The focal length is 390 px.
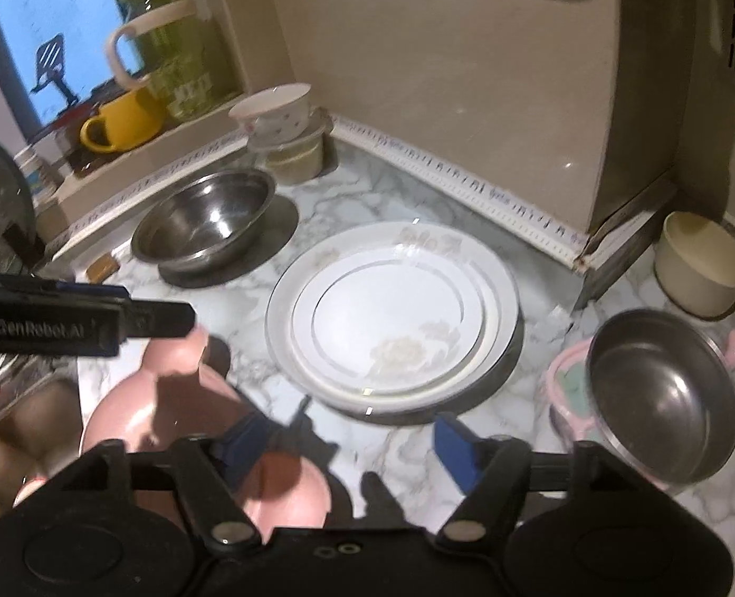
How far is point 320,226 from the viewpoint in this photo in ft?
1.510

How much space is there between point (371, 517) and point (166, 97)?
0.580 m

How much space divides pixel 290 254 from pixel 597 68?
1.151 ft

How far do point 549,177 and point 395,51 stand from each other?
201 mm

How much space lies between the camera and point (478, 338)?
0.965 ft

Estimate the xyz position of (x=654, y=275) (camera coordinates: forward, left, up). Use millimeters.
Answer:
(341, -308, 31)

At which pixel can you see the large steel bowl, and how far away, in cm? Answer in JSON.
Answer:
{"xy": [205, 221], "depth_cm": 50.5}

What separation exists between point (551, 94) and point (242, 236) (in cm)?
32.2

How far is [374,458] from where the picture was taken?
0.262m

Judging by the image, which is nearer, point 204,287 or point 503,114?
point 503,114

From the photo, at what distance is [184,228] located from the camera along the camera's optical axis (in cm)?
49.1

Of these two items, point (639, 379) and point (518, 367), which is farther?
point (518, 367)

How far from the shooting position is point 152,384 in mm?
297

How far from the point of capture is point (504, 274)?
1.037 feet

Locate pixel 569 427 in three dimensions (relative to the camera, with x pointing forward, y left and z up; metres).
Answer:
(0.194, -0.115, -0.071)

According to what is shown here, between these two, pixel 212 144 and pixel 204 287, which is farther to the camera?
pixel 212 144

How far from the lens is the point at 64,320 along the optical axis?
0.349 ft

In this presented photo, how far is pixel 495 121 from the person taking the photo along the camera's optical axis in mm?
300
